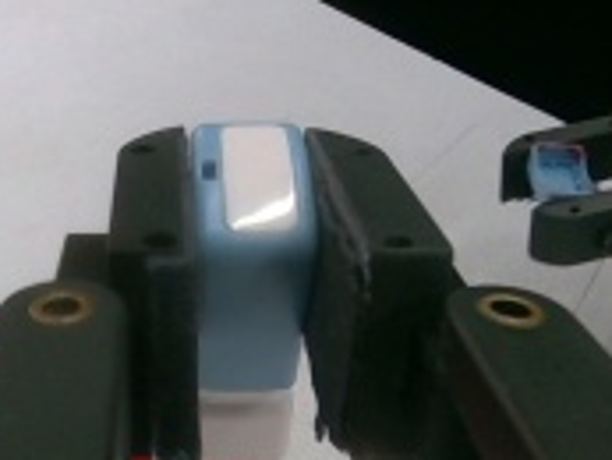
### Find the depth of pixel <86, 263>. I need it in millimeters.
89 millimeters

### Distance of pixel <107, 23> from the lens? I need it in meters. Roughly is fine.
0.42 meters

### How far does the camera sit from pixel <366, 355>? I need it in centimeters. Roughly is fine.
9 centimeters

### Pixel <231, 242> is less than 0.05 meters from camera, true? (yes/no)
no

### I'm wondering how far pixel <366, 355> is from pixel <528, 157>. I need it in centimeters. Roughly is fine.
20 centimeters

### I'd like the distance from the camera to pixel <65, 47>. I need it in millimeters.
387 millimeters

